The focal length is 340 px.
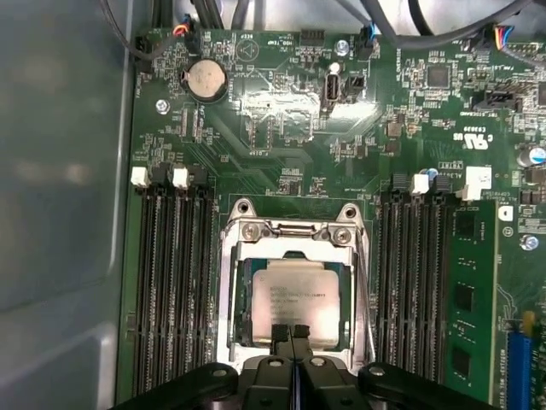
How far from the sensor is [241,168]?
17.9cm

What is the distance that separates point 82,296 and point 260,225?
0.087m

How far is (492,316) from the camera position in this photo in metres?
0.141

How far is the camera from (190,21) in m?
0.166

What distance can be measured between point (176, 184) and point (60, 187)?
49 millimetres

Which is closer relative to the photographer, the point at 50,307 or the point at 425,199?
the point at 50,307

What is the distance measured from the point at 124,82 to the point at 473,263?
0.193 meters

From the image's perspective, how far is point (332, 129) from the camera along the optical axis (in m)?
0.179

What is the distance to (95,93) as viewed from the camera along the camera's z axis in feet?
0.497

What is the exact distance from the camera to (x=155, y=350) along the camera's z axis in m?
0.175

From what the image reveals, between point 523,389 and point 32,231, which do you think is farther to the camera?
point 523,389

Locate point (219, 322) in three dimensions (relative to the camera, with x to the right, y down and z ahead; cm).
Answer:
(-2.6, 5.9, 17.5)

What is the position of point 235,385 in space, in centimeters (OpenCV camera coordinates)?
(-1.1, 5.5, 10.5)

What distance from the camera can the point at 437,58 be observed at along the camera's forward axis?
0.586ft

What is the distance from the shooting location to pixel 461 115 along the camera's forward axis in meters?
0.177

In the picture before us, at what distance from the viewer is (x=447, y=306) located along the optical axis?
0.547 feet

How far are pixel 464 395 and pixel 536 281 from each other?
116 millimetres

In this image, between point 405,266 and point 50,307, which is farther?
point 405,266

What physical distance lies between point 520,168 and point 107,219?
213 millimetres

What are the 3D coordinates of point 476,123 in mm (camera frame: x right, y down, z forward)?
(108, -45, 177)

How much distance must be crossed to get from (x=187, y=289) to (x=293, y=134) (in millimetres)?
98
